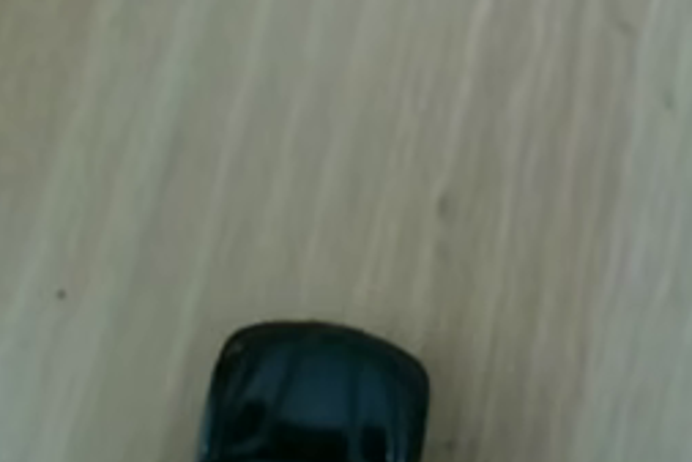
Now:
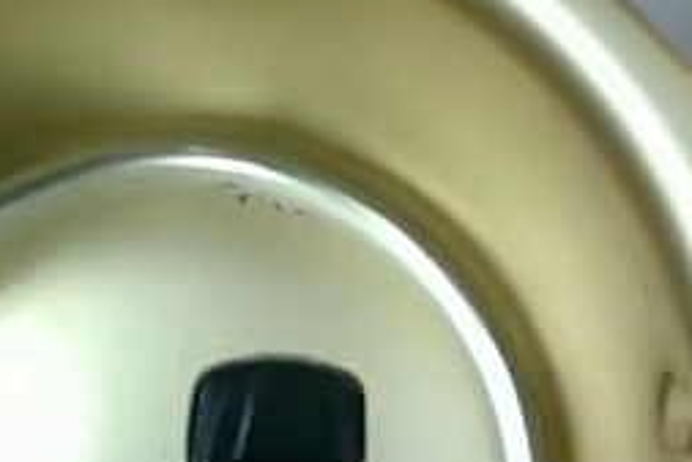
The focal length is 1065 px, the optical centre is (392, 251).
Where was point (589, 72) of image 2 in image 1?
out of view
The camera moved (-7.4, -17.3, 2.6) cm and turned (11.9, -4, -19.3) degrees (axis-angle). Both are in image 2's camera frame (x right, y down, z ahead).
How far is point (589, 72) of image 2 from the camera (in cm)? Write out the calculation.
Same point in image 1: out of view, so can't triangulate
Depth by eye: about 12.3 cm
